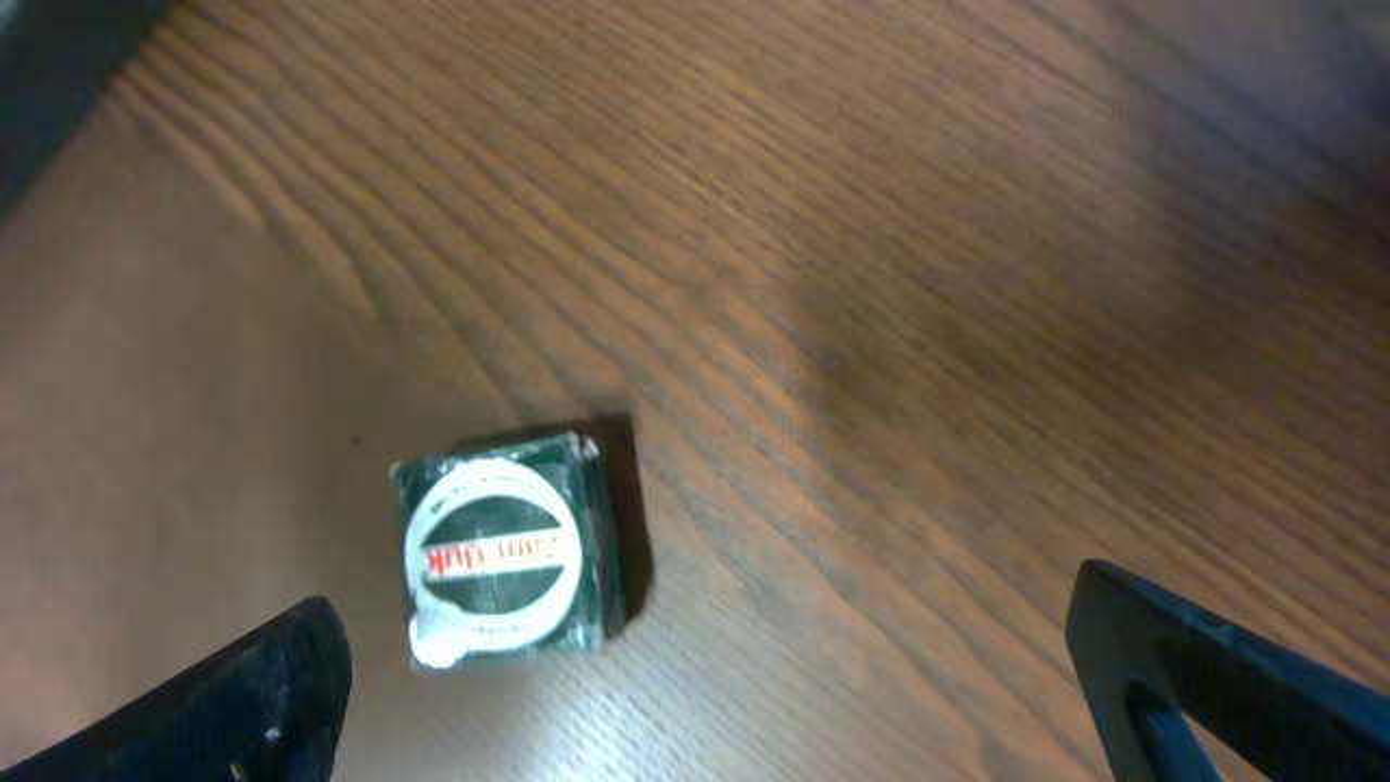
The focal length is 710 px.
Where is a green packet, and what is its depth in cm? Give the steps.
Pixel: (513, 589)
Endpoints: (405, 564), (613, 536)
Size in the image = √((613 − 405)² + (564 − 536)²) = 210 px
True size ≈ 6.3 cm
Depth = focal length × true size ÷ size in the image = 710 × 6.3 ÷ 210 = 21.3 cm
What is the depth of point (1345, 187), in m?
0.200
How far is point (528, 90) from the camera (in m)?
0.249
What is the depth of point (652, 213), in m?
0.236
